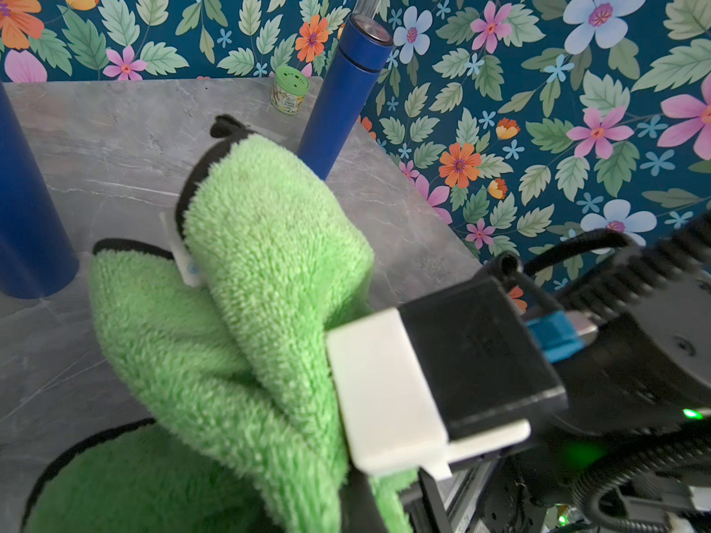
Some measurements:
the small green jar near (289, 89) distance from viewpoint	54.2cm
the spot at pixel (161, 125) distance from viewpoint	40.2cm
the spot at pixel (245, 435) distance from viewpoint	6.1cm
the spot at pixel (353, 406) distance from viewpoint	6.8cm
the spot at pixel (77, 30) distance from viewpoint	36.5cm
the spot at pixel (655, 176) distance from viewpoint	46.5cm
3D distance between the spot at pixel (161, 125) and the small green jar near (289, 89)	23.9cm
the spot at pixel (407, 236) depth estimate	55.1cm
